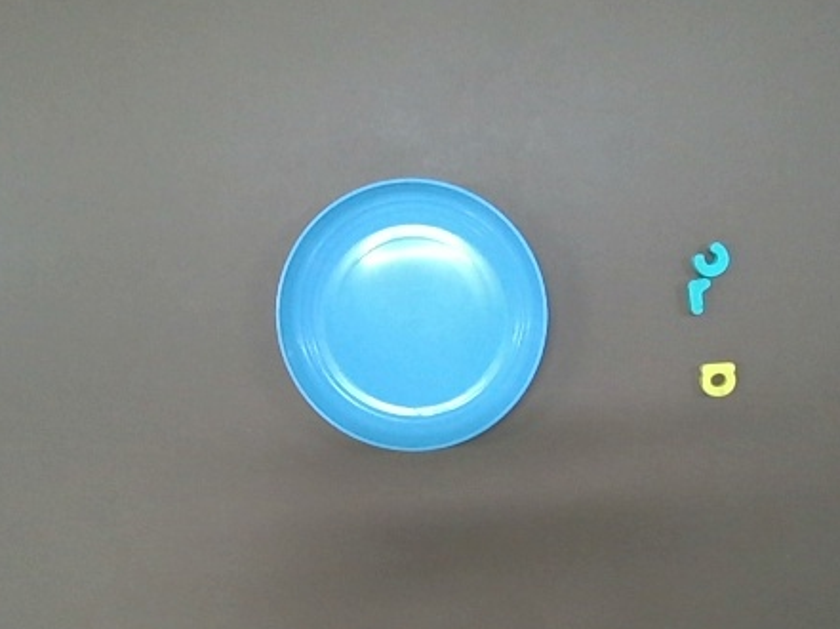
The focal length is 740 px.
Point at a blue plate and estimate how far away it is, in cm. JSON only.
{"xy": [410, 294], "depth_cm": 55.1}
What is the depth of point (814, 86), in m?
0.516
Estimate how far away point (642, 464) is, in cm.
56.5
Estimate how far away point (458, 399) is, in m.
0.559
